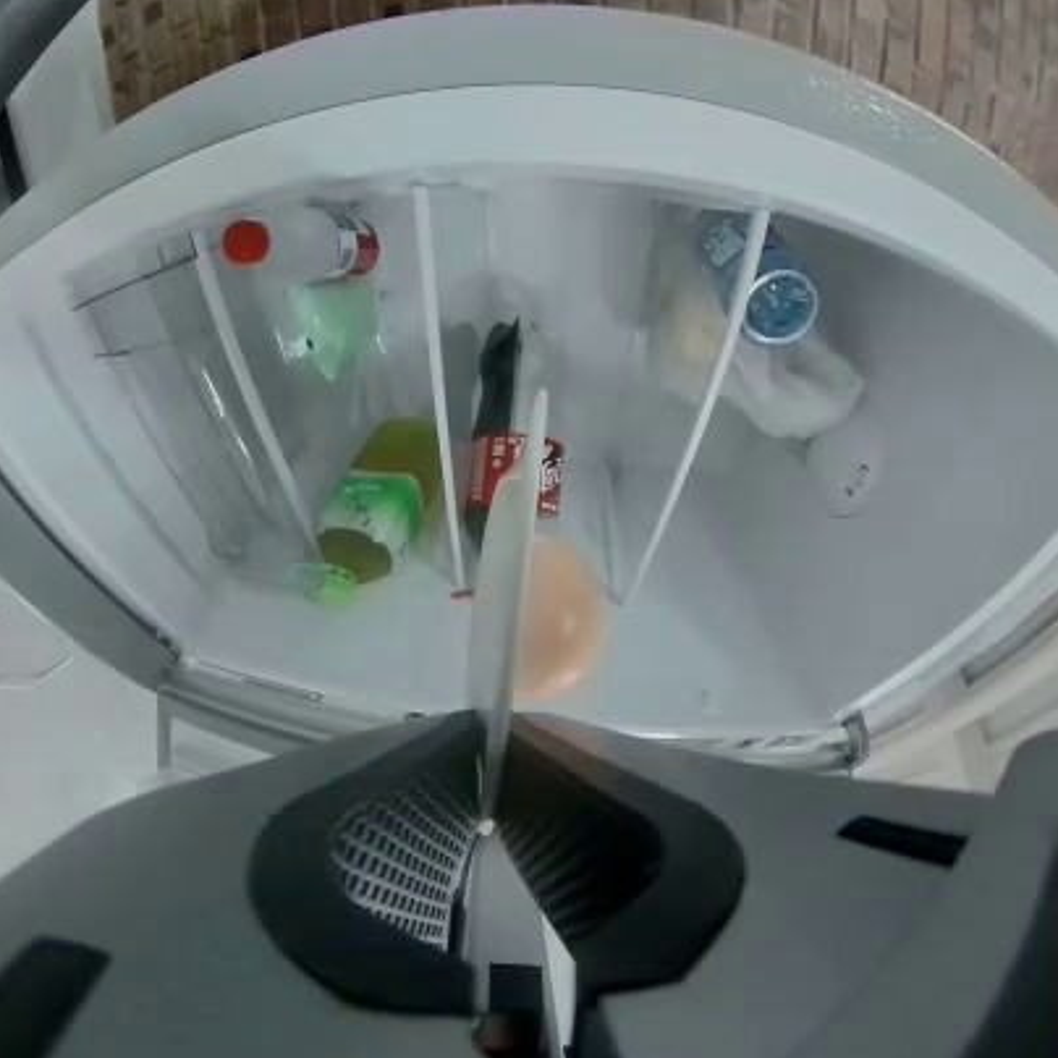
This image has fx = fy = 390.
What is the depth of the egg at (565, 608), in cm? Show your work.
Physical size ≈ 5.3 cm
Edge pixels: (557, 695), (572, 544)
Apparent size = √((572 − 557)² + (695 − 544)²) = 152 px
Depth = focal length × physical size / apparent size = 390 × 5.3 / 152 = 13.6 cm
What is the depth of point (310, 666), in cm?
41.0
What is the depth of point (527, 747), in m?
0.091
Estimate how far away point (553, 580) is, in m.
0.133
